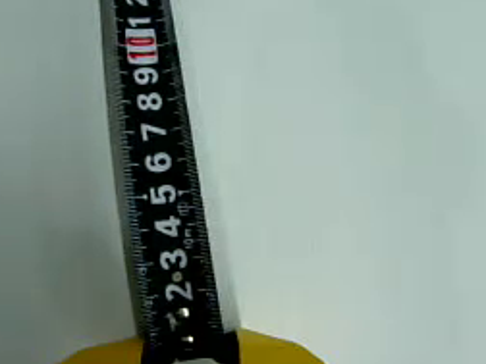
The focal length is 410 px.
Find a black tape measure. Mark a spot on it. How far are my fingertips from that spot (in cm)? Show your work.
Where the fingertips would meet: pixel (202, 318), depth ~ 12.5 cm
Black tape measure: pixel (153, 143), depth ~ 12.2 cm
Forward = object depth - fingertip depth = 12.2 - 12.5 = -0.3 cm
Right of the fingertips ~ -1.5 cm
Down from the fingertips ~ -5.8 cm
Total distance = sqrt(forward**2 + right**2 + down**2) = sqrt((-0.3)**2 + (-1.5)**2 + (-5.8)**2) = 6.0 cm
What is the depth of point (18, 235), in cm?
13.1
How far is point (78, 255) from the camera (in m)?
0.13
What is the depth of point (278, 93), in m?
0.14
